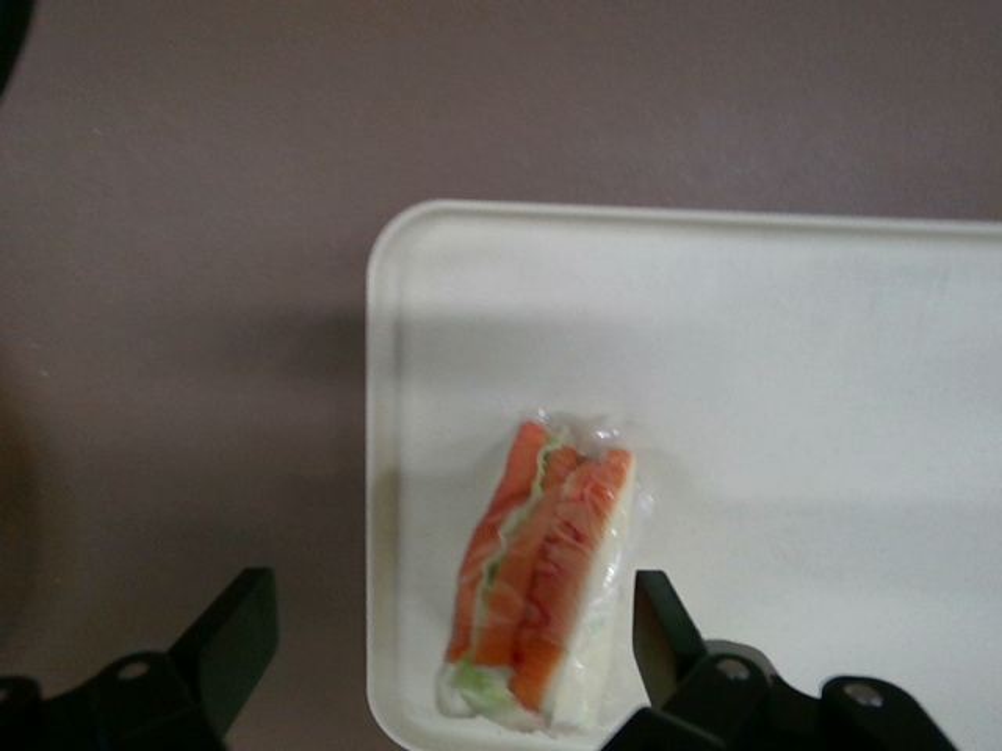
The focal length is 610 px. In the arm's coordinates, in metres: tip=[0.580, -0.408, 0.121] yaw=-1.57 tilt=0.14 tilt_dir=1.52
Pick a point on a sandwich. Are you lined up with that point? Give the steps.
Sandwich: pixel (540, 581)
Spot straight below the gripper: (504, 476)
Gap right in the image ≈ 0.018 m
Gap up in the image ≈ -0.023 m
Image right, in the arm's axes = (cos(yaw), sin(yaw)) = (cos(-1.57), sin(-1.57)) = (0.001, -1.000)
Image up, in the arm's axes = (-sin(yaw), cos(yaw)) = (1.000, 0.001)
Move = gap right × image right + gap up × image up = 0.018 × (0.001, -1.000) + (-0.023) × (1.000, 0.001) = (-0.023, -0.018) m
Goal = tip + move = (0.580, -0.408) + (-0.023, -0.018) = (0.557, -0.426) m
Distance to move = √((-0.023)² + (-0.018)²) = 0.029 m
Lined up (within 0.02 m)? 0.029 ≥ 0.02, so no
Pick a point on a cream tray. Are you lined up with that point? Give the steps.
Cream tray: pixel (813, 346)
Spot straight below the gripper: (504, 476)
Gap right in the image ≈ 0.125 m
Gap up in the image ≈ 0.051 m
Image right, in the arm's axes = (cos(yaw), sin(yaw)) = (cos(-1.57), sin(-1.57)) = (0.001, -1.000)
Image up, in the arm's axes = (-sin(yaw), cos(yaw)) = (1.000, 0.001)
Move = gap right × image right + gap up × image up = 0.125 × (0.001, -1.000) + 0.051 × (1.000, 0.001) = (0.051, -0.125) m
Goal = tip + move = (0.580, -0.408) + (0.051, -0.125) = (0.631, -0.533) m
Distance to move = √(0.051² + (-0.125)²) = 0.135 m
Lined up (within 0.02 m)? 0.135 ≥ 0.02, so no
